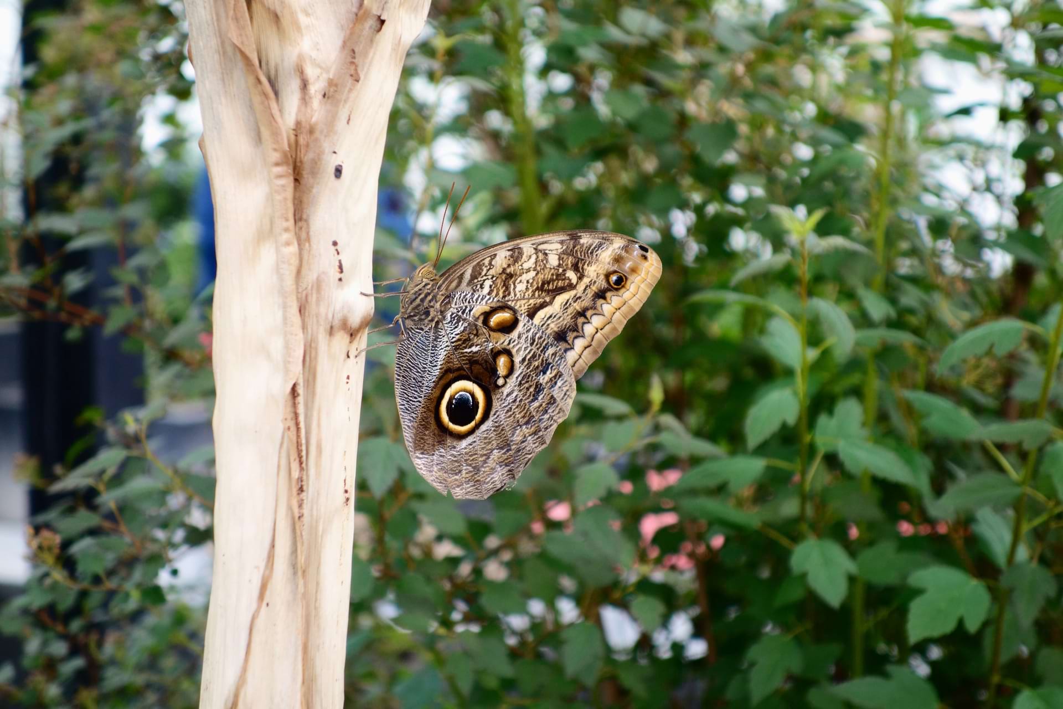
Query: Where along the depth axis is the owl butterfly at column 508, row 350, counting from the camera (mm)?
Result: 336mm from the camera.
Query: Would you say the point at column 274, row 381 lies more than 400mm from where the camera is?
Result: nope
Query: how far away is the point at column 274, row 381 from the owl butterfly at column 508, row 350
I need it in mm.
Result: Somewhere around 90mm.
